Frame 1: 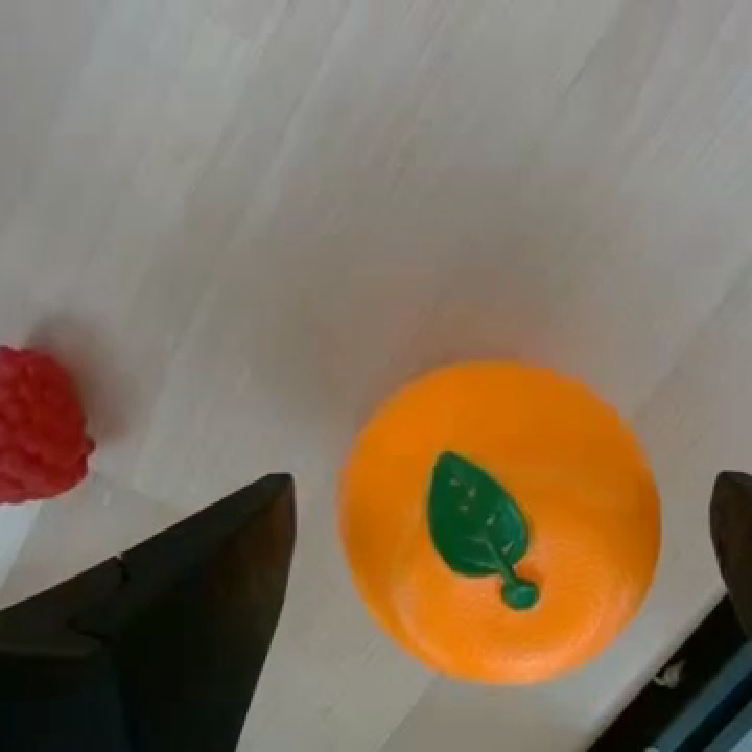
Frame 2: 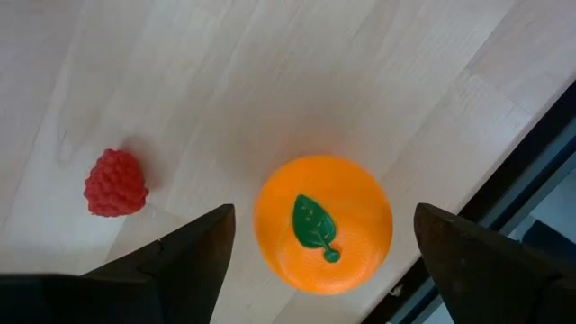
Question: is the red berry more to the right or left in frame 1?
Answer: Left

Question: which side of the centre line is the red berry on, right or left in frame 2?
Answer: Left

